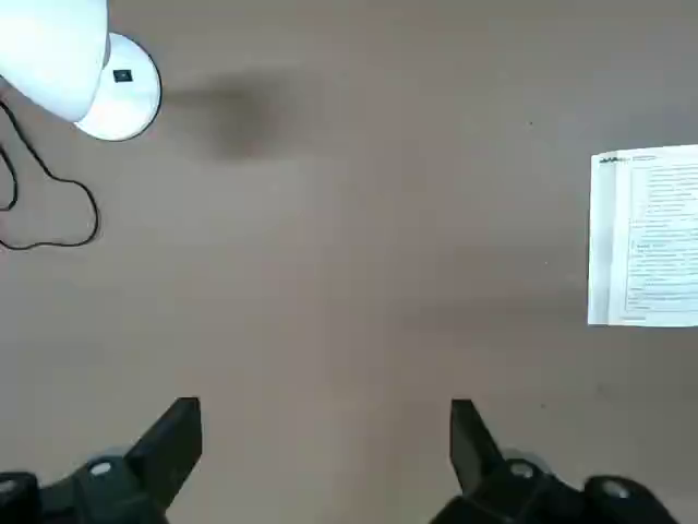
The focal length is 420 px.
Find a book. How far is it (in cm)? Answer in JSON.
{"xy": [644, 210], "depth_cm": 55.3}
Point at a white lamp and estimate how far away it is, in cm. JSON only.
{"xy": [85, 73], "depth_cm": 31.2}
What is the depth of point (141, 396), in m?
0.65
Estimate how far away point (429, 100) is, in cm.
57.1
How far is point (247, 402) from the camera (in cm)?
64.1
